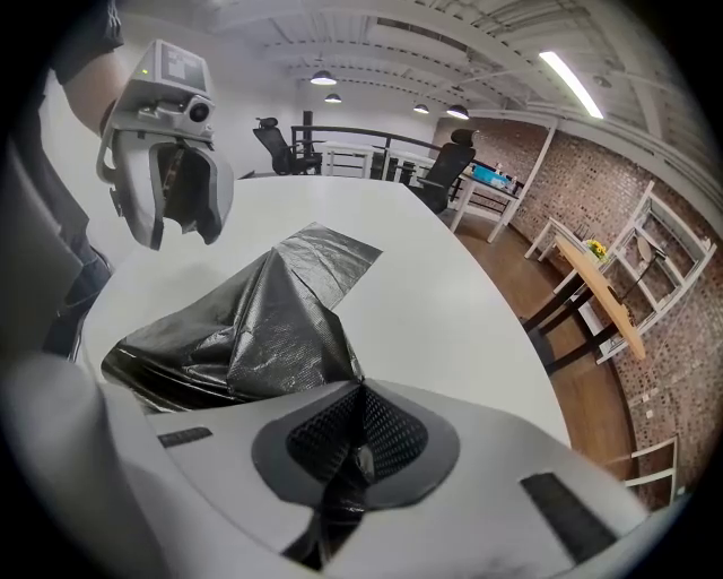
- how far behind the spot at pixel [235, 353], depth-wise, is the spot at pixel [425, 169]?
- Seen from the camera, the spot at pixel [425, 169] lies further off than the spot at pixel [235, 353] by about 227.8 centimetres.
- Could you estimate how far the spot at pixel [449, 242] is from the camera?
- From the lens, the spot at pixel [449, 242] is about 25.5 centimetres away.
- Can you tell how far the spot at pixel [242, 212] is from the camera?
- The camera depth at the spot at pixel [242, 212] is 25.6 centimetres.
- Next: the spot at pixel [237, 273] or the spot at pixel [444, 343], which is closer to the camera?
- Between the spot at pixel [237, 273] and the spot at pixel [444, 343], the lens is nearest to the spot at pixel [444, 343].
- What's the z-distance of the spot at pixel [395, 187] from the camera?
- The spot at pixel [395, 187] lies at roughly 43.4 centimetres from the camera.
